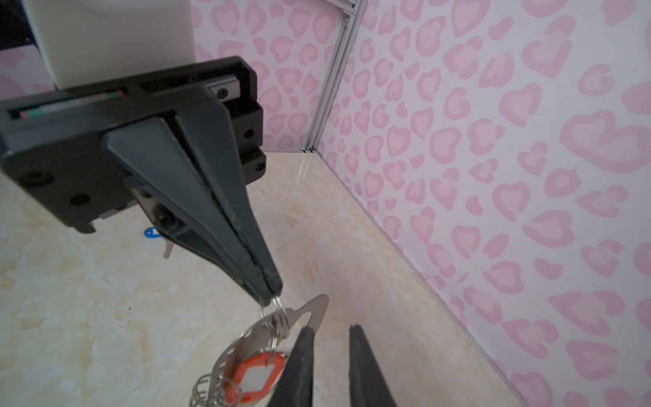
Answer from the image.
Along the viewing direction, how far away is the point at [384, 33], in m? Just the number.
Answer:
0.616
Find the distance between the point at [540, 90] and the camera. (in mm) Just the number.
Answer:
390
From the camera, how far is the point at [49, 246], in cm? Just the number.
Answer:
34.6
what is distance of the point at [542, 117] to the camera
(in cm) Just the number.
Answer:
39.0
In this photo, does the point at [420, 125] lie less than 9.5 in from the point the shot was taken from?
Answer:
nope
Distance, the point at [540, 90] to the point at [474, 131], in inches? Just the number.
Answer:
4.3
